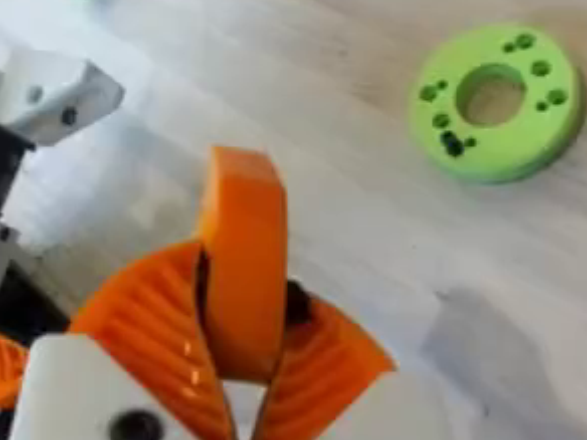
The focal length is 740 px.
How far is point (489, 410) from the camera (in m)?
0.380
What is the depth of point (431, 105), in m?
0.417
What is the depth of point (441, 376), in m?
0.396
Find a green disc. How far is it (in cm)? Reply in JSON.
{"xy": [489, 153], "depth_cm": 39.3}
